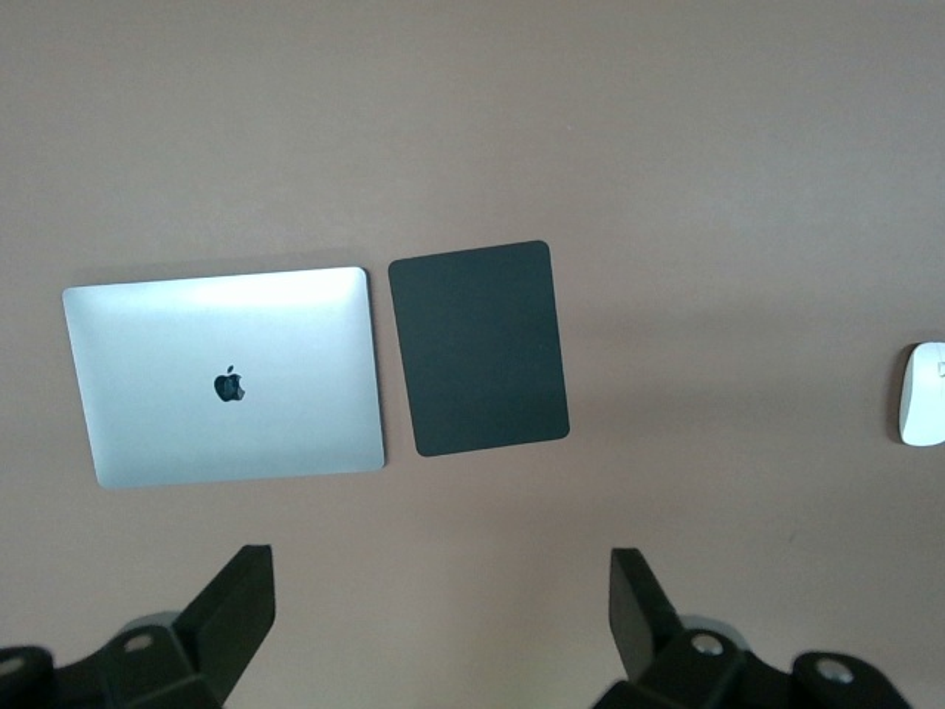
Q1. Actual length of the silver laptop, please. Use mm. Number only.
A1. 305

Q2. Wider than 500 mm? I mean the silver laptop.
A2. No

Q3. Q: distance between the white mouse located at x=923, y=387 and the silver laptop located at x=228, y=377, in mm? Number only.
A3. 721

